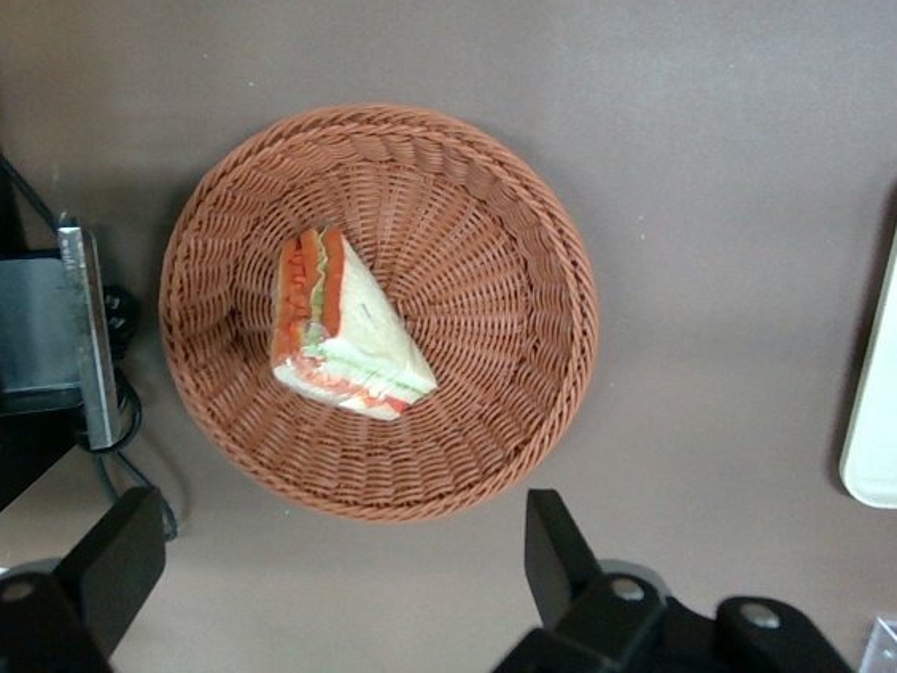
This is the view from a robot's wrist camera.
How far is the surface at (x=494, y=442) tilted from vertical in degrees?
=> ~33 deg.
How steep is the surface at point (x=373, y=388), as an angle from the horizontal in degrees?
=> ~53 deg.
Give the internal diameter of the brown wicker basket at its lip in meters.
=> ~0.27 m.
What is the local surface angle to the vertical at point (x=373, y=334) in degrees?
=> ~8 deg.
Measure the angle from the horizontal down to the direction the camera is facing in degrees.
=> ~70 deg.
